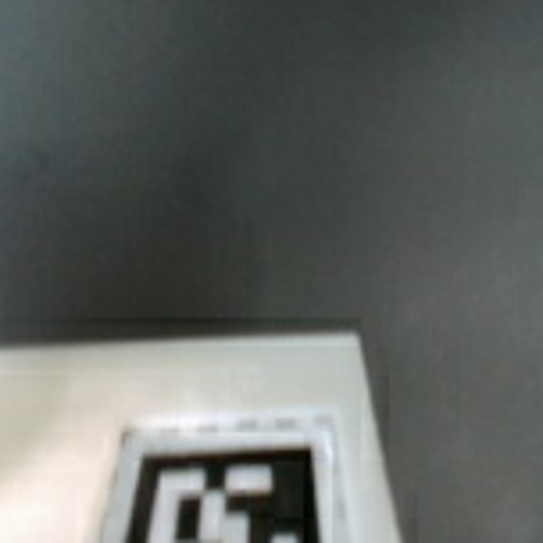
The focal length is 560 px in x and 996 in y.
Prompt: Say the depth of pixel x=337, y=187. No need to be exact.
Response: 126mm

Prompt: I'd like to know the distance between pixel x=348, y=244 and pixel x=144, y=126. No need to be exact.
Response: 47mm

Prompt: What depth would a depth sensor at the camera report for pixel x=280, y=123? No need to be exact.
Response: 123mm

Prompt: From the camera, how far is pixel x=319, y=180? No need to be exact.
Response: 126mm

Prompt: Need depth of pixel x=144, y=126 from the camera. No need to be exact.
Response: 123mm

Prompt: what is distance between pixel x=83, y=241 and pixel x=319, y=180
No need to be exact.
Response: 54mm

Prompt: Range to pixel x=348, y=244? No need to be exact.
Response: 129mm

